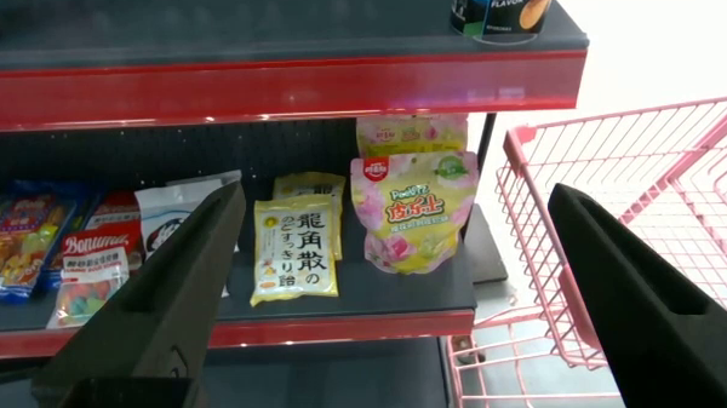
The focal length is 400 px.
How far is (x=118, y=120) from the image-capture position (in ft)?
0.91

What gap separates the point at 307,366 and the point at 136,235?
49.9 centimetres

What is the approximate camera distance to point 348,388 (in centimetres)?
89.8

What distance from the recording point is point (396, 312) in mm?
602

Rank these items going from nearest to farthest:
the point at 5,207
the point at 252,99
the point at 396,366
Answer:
the point at 252,99 → the point at 5,207 → the point at 396,366

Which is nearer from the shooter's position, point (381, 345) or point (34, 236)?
point (34, 236)

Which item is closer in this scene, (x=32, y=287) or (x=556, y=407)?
(x=32, y=287)

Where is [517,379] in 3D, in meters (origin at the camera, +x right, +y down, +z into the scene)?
(0.403, 0.460, 1.027)

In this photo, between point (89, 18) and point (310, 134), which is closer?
point (89, 18)

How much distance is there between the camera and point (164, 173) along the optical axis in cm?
74.6

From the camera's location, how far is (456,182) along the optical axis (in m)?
0.54

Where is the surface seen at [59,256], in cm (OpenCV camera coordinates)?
(-49.9, 8.6, 64.5)

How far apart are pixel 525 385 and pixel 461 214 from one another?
703 millimetres

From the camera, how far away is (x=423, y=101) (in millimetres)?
283

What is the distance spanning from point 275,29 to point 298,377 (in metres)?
0.82

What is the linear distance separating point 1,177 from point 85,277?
1.059 feet

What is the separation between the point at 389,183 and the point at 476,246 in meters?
0.82

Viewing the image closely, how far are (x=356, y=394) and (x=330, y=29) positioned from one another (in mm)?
820

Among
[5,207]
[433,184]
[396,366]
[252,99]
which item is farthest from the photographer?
[396,366]

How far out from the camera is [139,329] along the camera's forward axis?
0.234ft

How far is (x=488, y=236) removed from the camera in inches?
51.08

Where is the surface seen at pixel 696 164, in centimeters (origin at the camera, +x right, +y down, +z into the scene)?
(58.8, -7.1, 69.8)

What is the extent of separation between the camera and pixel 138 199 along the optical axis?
2.152ft
